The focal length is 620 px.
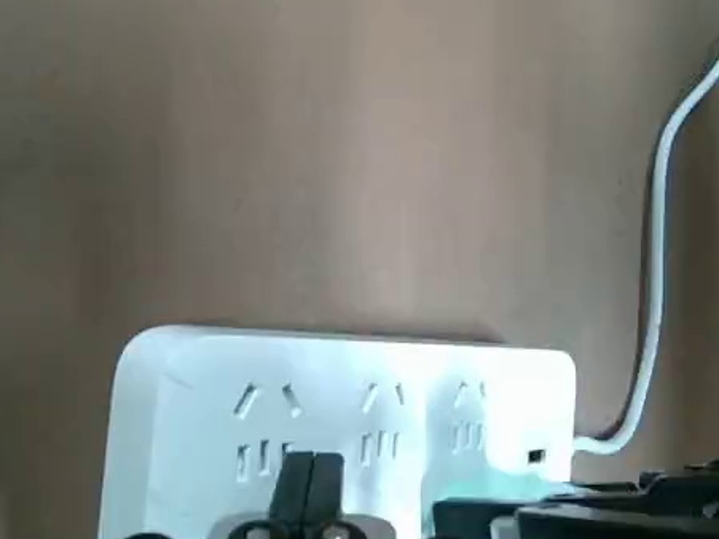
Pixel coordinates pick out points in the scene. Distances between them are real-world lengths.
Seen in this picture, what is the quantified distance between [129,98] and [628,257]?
0.290m

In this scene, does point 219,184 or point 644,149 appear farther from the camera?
point 644,149

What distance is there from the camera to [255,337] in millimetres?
152

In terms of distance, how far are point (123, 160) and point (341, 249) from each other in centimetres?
7.7

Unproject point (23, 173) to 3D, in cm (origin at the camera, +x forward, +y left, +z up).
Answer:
(14.2, 7.8, 2.2)

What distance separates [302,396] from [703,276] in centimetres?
37.2

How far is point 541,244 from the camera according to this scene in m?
0.291

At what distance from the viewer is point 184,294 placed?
169mm

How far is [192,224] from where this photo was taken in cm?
17.1

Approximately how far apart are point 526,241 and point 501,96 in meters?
0.065

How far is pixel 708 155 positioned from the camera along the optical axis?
43.9 cm

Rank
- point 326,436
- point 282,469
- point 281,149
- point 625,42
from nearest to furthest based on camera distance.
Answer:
1. point 282,469
2. point 326,436
3. point 281,149
4. point 625,42

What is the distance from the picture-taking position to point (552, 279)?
0.298 meters

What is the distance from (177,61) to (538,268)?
0.187m

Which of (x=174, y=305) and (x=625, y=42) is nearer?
(x=174, y=305)

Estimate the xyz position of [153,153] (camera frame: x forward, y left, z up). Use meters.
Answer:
(0.164, 0.055, 0.031)

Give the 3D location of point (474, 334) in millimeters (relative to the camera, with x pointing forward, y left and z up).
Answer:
(256, -47, -27)

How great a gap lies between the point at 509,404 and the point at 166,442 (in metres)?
0.129

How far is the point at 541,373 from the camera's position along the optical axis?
0.235 metres

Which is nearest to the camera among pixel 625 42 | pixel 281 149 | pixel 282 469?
pixel 282 469

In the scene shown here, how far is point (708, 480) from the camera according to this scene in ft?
0.562

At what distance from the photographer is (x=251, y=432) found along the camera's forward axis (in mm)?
150

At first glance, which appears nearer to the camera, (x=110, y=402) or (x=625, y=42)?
(x=110, y=402)
